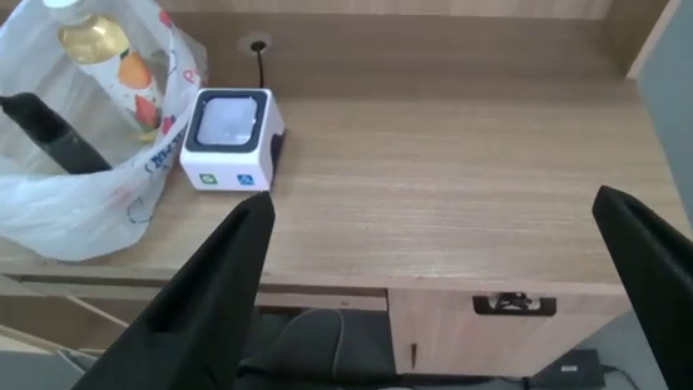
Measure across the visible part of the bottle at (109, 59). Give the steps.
True size ≈ 5.7 cm
Opposite edges: (91, 76), (129, 41)
Size in the image = √((129 - 91)² + (76 - 41)²) = 52 px
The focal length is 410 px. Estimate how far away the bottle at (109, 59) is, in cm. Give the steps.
Distance = focal length × true size / size in the image = 410 × 5.7 / 52 = 44.9 cm
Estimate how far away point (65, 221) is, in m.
0.407
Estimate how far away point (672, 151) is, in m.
1.439
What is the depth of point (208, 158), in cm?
45.7
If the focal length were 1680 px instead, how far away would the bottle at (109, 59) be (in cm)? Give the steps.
Distance = focal length × true size / size in the image = 1680 × 5.7 / 52 = 184.2 cm
